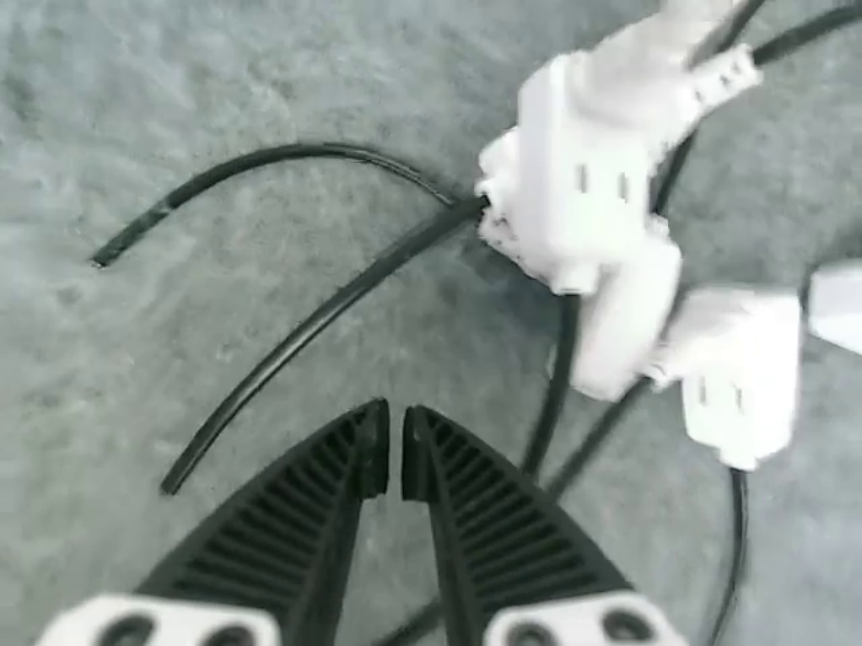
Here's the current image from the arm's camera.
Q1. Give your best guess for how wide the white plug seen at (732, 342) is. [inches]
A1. 1.8

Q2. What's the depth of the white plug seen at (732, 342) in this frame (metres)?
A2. 0.175

